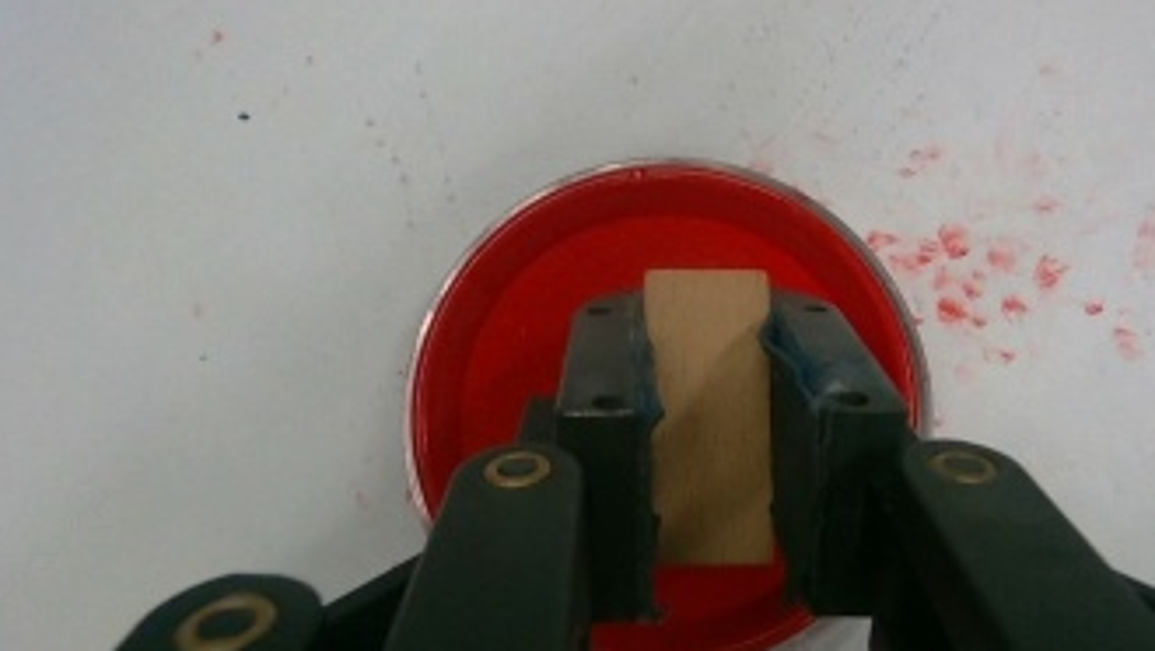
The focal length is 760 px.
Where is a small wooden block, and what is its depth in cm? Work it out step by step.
Position in the image: (705, 306)
Opposite edges: (706, 270), (711, 560)
Size in the image = √((711 - 706)² + (560 - 270)²) = 290 px
Real size ≈ 3.9 cm
Distance from the camera = focal length × real size / size in the image = 760 × 3.9 / 290 = 10.2 cm
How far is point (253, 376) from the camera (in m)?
0.134
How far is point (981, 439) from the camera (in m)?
0.125
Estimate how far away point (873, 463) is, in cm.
8.2
